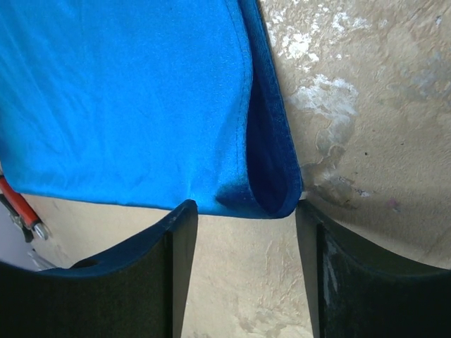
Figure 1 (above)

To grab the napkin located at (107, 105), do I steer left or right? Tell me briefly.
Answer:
Measured against the claw, the napkin located at (107, 105) lies left.
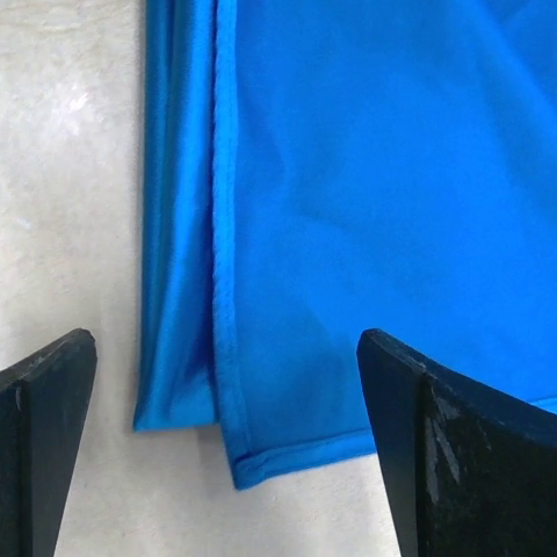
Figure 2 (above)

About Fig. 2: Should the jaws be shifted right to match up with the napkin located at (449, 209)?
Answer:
Yes
